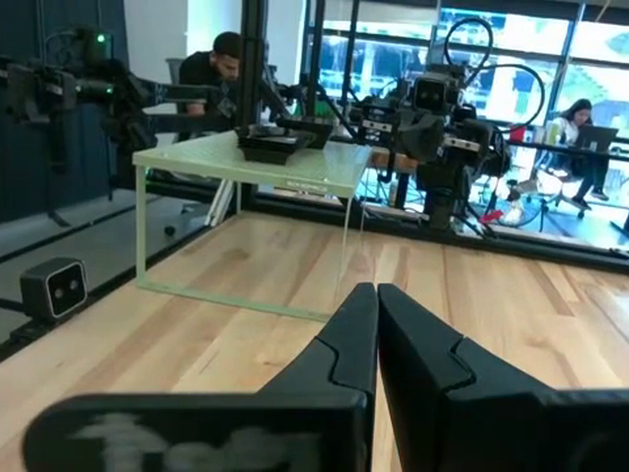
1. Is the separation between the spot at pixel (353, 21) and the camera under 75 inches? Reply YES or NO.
NO.
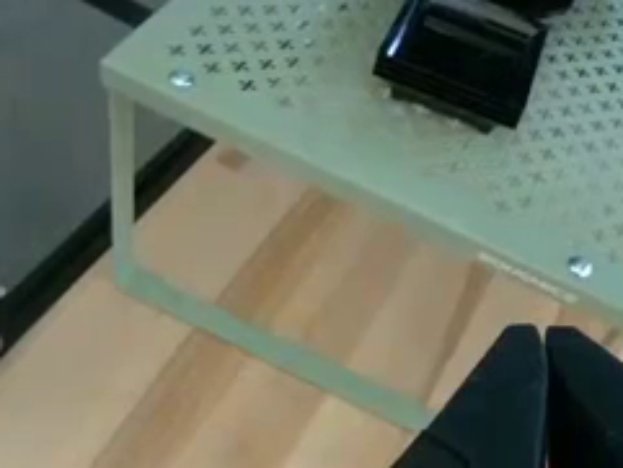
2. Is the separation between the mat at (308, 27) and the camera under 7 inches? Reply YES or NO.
NO.
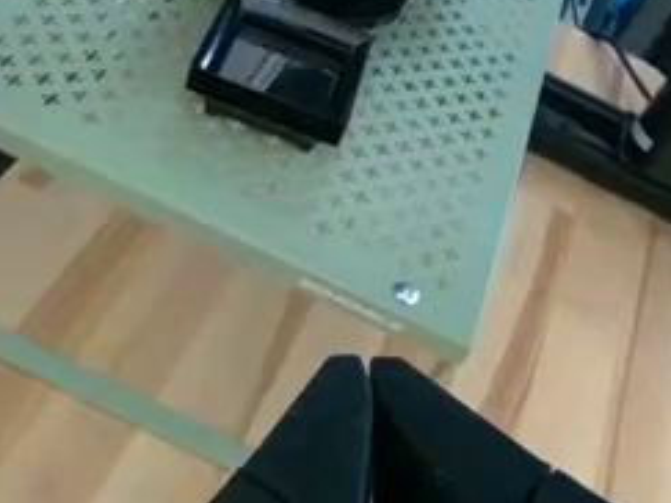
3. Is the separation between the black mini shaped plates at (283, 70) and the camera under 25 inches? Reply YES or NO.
YES.
